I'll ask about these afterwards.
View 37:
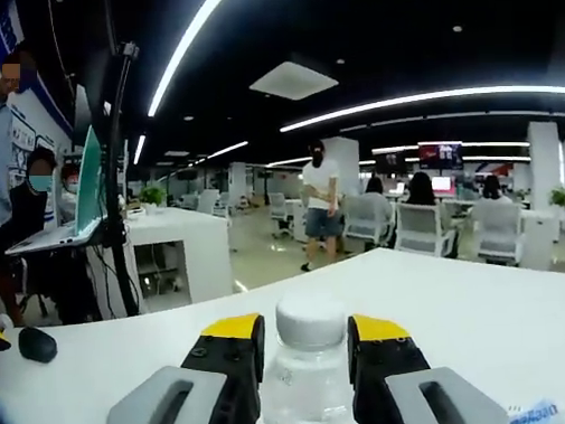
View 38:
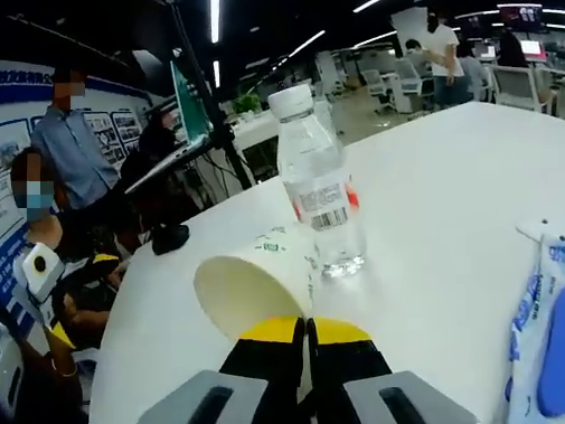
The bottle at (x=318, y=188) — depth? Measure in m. 0.17
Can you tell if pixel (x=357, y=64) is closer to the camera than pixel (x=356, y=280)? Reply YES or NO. NO
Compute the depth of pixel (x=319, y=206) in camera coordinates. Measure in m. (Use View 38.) 0.18
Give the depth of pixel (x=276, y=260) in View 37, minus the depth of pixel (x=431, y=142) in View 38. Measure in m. 2.98
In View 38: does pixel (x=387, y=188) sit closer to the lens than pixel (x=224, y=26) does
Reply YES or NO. YES
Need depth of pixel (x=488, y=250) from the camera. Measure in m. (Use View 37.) 1.68
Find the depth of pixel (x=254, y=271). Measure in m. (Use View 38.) 0.12
